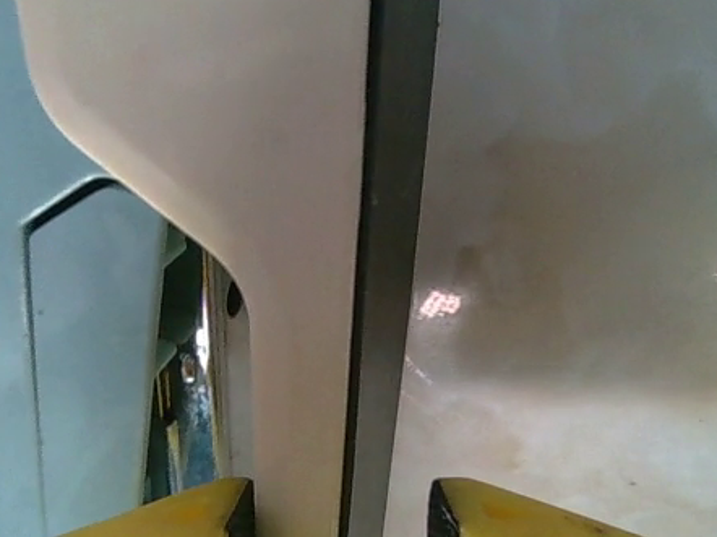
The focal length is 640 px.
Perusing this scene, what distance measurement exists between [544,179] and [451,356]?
3.4 cm

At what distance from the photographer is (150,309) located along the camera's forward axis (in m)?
0.075

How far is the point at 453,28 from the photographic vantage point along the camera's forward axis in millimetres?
88

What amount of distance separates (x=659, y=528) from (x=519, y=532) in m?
0.058

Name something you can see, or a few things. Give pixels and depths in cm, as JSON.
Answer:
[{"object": "stapler", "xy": [197, 115], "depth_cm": 5.8}]

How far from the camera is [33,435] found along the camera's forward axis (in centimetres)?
8.7

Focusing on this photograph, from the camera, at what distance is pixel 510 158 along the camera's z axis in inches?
3.70

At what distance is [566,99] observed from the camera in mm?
89

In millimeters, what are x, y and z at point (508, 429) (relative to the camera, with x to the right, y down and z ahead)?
(27, 29, 114)

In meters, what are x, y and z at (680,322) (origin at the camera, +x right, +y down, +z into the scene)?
(0.049, 0.008, 0.099)

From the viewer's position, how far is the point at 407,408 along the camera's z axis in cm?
11.6

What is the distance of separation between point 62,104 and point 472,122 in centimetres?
5.6

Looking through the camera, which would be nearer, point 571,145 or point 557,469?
point 571,145

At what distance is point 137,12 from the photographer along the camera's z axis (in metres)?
0.055

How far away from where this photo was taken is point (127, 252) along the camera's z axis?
72mm

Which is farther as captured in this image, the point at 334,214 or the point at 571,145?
the point at 571,145

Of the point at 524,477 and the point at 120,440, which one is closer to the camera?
the point at 120,440

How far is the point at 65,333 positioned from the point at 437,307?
57 mm
